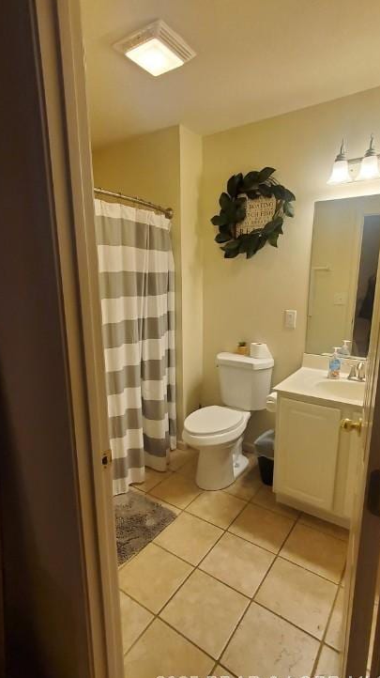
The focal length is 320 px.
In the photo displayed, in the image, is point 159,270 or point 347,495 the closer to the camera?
point 347,495

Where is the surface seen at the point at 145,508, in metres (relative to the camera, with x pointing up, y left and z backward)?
(-1.03, 0.27, -1.96)

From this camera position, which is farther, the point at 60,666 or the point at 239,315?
the point at 239,315

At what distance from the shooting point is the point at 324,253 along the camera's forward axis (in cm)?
203

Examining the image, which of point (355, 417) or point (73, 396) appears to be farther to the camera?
point (355, 417)

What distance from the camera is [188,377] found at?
255 cm

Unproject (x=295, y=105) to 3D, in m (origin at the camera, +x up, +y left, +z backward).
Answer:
(1.38, -0.62, -1.95)

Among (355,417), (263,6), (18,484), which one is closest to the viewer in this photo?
(18,484)

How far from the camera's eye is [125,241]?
1.94 meters

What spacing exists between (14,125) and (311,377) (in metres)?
1.82

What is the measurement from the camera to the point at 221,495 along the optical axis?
2064mm

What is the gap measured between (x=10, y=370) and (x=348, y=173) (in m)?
1.96

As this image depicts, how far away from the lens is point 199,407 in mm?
2748

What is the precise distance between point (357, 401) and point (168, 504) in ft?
4.14

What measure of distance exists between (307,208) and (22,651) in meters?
2.53

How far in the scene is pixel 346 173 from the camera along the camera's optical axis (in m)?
1.82

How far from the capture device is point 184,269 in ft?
7.83

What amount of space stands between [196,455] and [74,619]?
1.63m

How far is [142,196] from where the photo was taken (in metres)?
2.47

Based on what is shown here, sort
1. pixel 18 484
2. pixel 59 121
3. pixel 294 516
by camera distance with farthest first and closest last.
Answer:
pixel 294 516 > pixel 18 484 > pixel 59 121

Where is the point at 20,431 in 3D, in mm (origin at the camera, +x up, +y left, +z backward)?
(-274, 502, -958)

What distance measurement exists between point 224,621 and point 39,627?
72 centimetres

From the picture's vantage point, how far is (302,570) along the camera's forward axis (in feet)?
5.02
